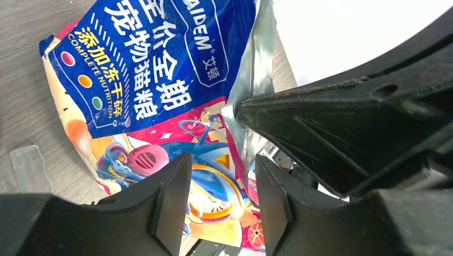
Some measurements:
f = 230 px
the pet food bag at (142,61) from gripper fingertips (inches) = 3.4
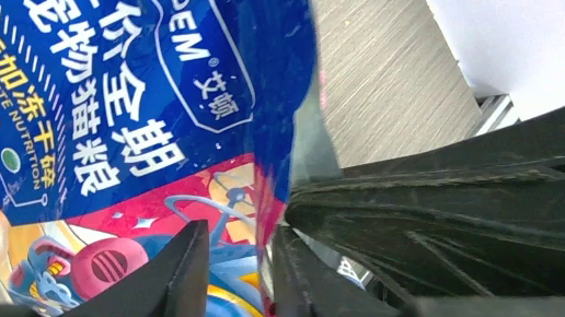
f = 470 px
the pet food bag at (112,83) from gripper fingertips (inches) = 2.5
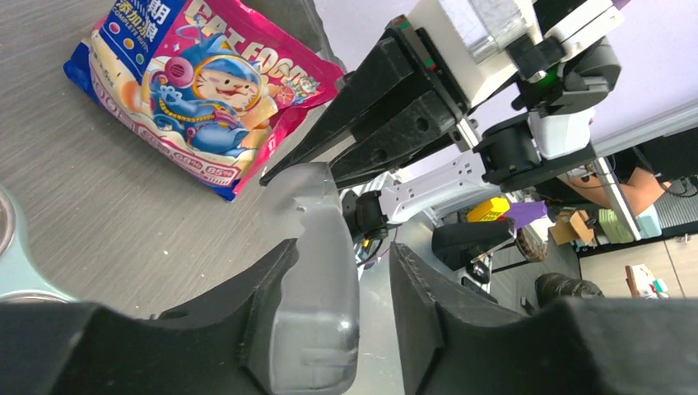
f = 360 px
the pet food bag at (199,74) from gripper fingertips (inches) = 13.5
